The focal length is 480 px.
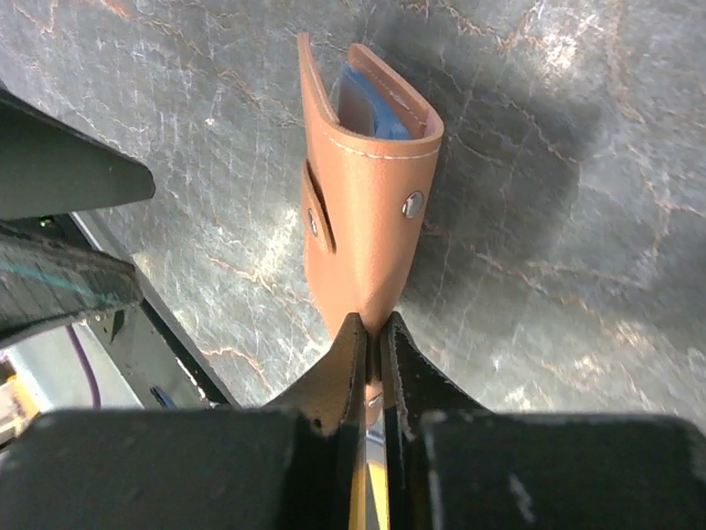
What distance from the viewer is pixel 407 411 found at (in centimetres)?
7.4

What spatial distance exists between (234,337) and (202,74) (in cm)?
15.1

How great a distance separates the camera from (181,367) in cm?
36.7

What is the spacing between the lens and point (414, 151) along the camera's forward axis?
0.101m

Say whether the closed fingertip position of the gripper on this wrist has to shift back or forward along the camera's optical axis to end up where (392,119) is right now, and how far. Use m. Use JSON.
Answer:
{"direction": "back", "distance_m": 0.027}

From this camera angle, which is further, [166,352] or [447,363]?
[166,352]

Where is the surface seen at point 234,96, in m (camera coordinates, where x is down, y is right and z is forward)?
(-0.077, -0.054, 0.221)

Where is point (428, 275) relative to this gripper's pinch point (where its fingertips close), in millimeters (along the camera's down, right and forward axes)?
(-14, 21, 31)

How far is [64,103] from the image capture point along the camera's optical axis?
348mm

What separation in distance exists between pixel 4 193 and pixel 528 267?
0.190 meters

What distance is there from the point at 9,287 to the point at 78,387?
543 millimetres

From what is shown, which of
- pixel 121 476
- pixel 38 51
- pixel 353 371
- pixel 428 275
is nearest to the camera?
pixel 121 476

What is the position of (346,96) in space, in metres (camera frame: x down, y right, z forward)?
(-0.049, -0.002, 0.139)

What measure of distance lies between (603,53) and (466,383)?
0.123 meters

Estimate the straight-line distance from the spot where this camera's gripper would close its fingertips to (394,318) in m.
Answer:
0.017

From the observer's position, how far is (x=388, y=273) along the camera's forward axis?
4.72 inches

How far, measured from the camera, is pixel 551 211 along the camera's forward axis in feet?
0.460

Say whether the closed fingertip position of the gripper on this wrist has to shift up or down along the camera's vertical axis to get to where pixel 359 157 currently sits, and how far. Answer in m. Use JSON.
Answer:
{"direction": "up", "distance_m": 0.041}

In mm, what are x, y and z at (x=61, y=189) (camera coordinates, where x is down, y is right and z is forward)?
(-29, -111, 187)

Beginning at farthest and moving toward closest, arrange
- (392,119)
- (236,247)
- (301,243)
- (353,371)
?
1. (236,247)
2. (301,243)
3. (392,119)
4. (353,371)

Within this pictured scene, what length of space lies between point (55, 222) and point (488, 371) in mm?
397

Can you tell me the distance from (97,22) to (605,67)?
28.2 centimetres

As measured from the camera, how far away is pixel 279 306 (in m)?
0.254

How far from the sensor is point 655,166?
4.64 inches

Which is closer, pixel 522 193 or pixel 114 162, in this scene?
pixel 522 193

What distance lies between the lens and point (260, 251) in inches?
9.76

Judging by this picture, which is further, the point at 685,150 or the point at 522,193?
the point at 522,193
